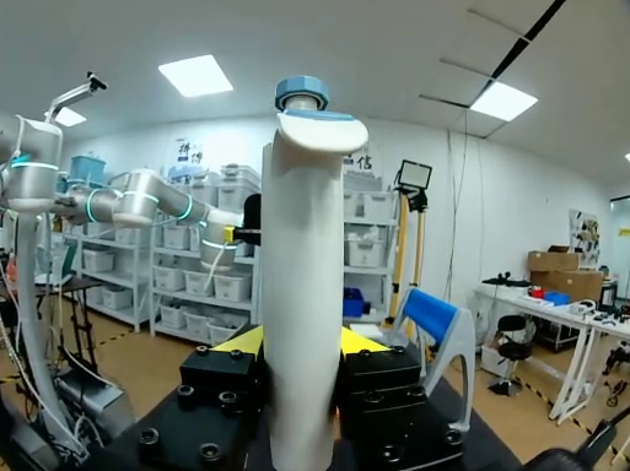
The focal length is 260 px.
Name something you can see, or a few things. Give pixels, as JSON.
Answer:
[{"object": "white pipette", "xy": [301, 279]}]

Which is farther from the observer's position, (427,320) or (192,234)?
(192,234)

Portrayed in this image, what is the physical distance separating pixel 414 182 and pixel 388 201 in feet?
0.976

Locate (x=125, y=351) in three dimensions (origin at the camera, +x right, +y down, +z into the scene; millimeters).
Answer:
(-1705, 1069, 1717)

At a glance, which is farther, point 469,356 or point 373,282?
point 373,282

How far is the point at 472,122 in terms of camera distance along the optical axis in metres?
2.414

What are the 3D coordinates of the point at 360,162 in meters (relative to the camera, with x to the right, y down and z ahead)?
(0.503, -0.800, 2.742)

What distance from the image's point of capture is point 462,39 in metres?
1.249

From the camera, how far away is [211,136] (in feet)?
9.316

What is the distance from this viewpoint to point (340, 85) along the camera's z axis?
7.150 feet

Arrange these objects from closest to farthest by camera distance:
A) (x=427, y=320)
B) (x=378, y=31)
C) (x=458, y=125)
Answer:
(x=427, y=320) < (x=378, y=31) < (x=458, y=125)

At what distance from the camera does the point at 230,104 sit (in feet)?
8.436

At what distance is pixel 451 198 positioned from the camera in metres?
2.683

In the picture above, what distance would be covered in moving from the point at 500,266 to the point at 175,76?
13.734 feet

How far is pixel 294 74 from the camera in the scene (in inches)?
79.99

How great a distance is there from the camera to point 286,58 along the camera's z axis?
1.792m

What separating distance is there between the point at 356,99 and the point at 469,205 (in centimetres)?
176.8

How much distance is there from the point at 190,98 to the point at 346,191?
6.647 ft
